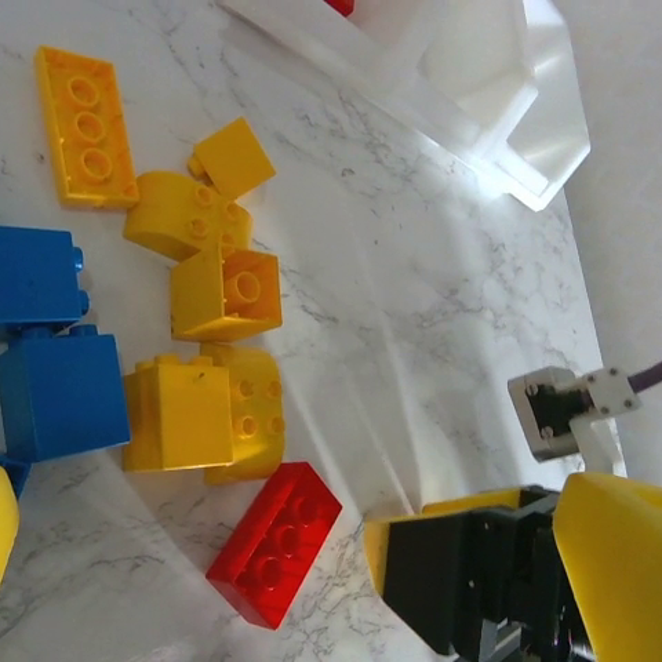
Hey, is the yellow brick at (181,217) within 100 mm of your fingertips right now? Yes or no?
no
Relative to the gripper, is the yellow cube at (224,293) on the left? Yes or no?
yes
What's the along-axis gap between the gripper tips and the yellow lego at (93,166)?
0.157 m
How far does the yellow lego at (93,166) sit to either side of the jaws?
0.081 m to the left
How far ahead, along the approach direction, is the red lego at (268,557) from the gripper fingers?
0.079 m
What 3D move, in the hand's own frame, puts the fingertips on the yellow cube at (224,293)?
0.026 m to the left, 0.023 m down and 0.130 m forward
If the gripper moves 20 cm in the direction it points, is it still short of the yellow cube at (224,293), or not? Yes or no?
no
